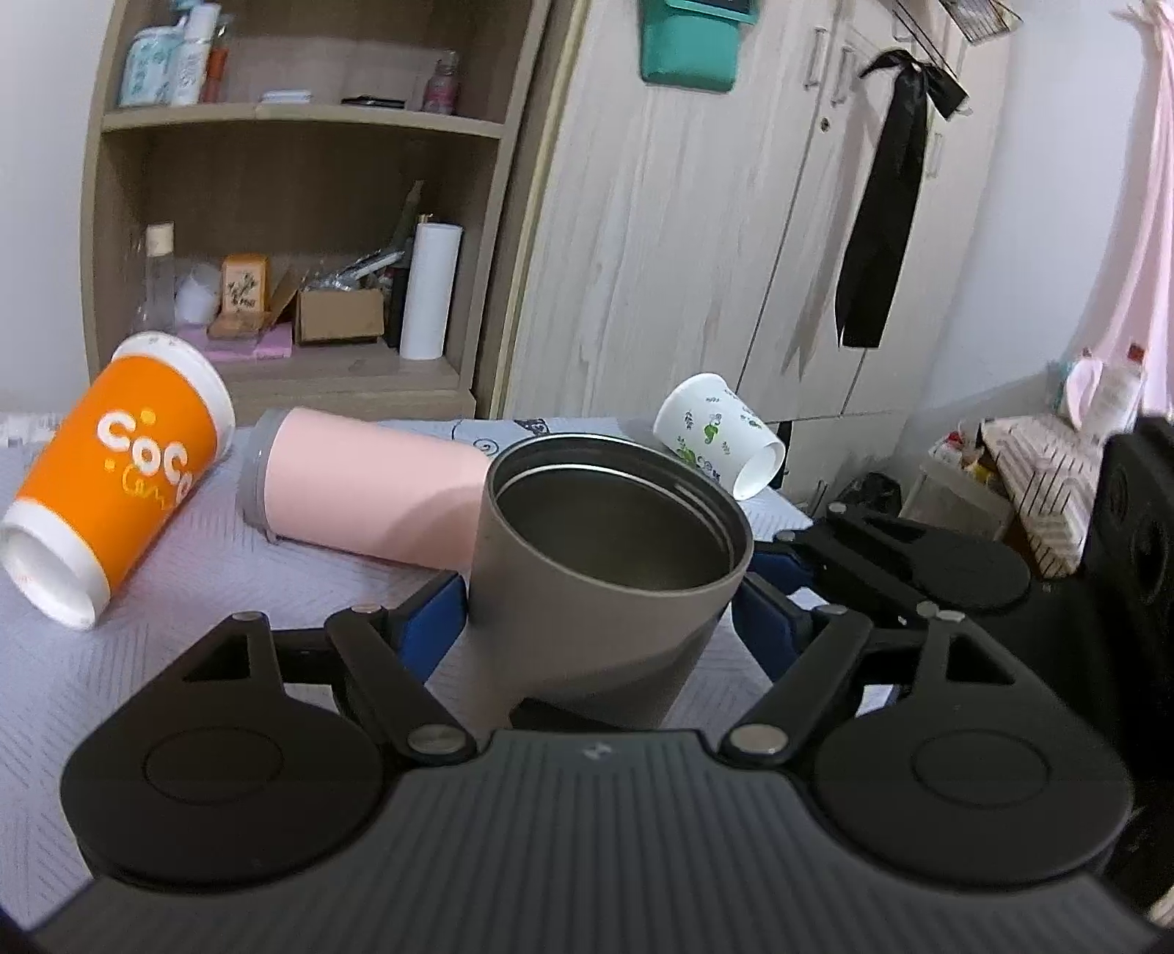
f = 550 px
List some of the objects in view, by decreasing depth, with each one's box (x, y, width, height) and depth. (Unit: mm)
black ribbon: [836, 48, 131, 300]; 682 mm
clear bottle: [422, 51, 37, 63]; 667 mm
white cylinder: [400, 222, 63, 138]; 645 mm
small cardboard box: [295, 289, 89, 55]; 640 mm
small cardboard box: [222, 253, 48, 60]; 620 mm
wooden shelf: [217, 342, 256, 84]; 612 mm
white paper cup: [175, 264, 45, 63]; 591 mm
clear bottle: [136, 223, 39, 109]; 545 mm
teal pouch: [641, 0, 115, 92]; 476 mm
white paper cup: [653, 373, 133, 127]; 383 mm
pink tumbler: [238, 408, 251, 163]; 217 mm

